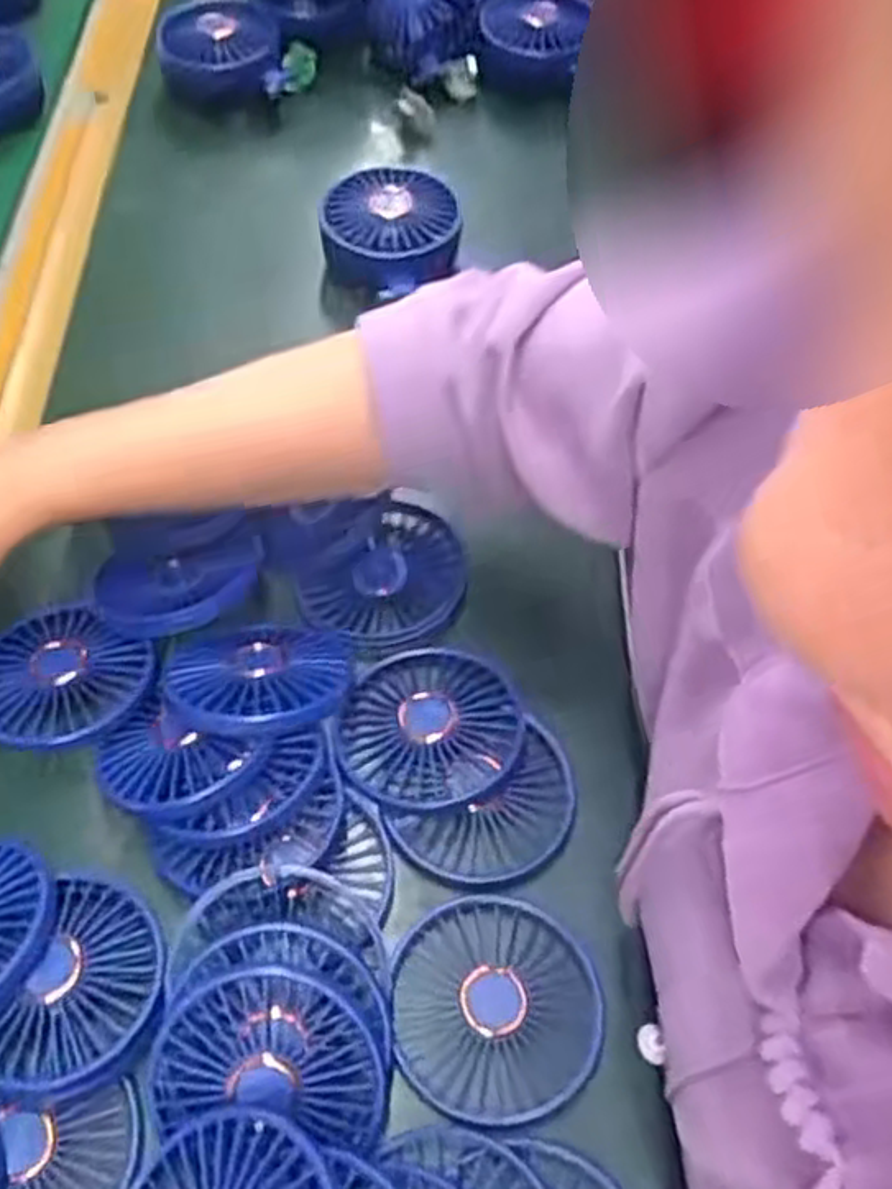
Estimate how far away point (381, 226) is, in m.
0.635
